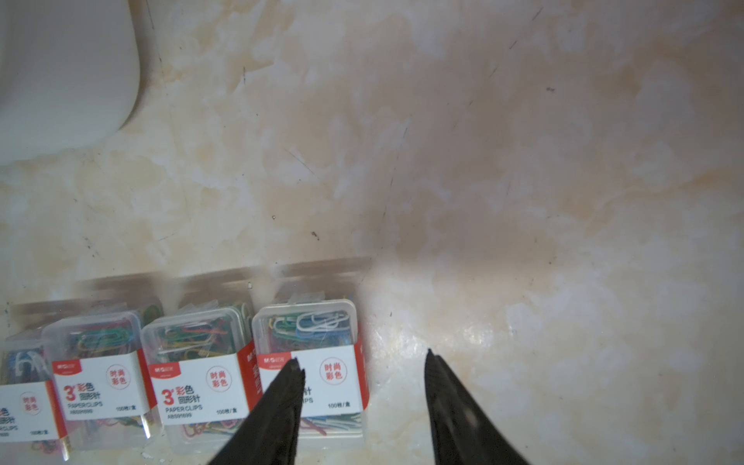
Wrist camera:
Quick one: fingertip distance to the box near 200,352? Roughly is fine.
Approximately 9cm
